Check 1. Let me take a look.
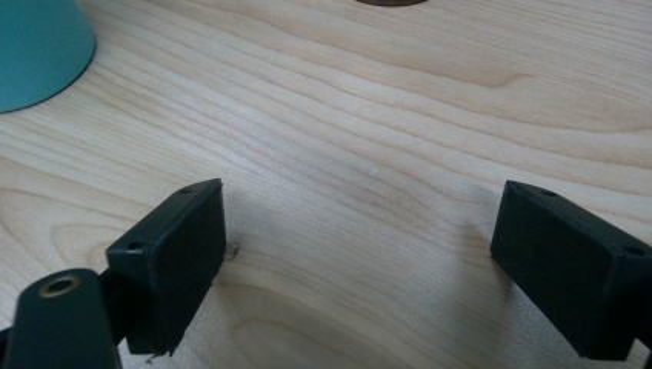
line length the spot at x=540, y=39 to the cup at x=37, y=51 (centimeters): 19.7
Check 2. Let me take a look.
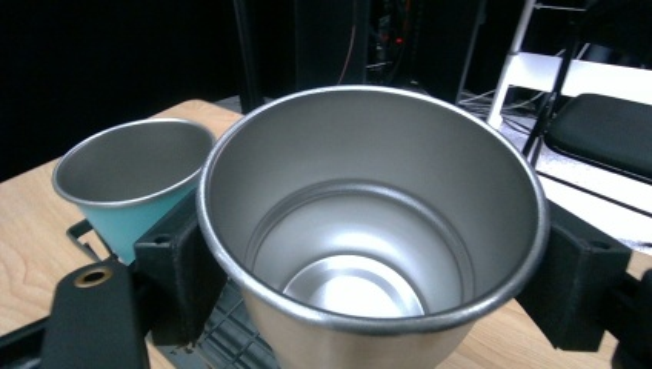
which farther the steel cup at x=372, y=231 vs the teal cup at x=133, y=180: teal cup
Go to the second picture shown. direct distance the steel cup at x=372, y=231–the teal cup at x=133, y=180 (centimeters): 17.8
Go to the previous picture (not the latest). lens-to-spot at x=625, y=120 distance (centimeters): 12.3
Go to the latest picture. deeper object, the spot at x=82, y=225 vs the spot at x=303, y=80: spot at x=303, y=80
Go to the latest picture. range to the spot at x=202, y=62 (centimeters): 141.8
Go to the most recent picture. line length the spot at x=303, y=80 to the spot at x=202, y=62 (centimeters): 44.2
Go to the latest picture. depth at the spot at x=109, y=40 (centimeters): 112.1
